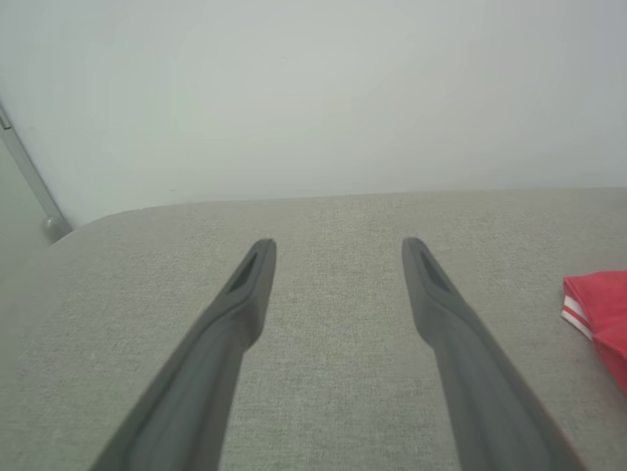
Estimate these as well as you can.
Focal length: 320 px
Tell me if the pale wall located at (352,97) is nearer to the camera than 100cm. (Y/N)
Y
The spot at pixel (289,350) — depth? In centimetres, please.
23cm
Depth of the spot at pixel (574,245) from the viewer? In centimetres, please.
27cm
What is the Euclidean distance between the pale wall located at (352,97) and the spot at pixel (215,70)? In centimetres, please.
24cm
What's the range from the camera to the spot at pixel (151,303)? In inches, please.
11in
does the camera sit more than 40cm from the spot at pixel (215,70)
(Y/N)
Y
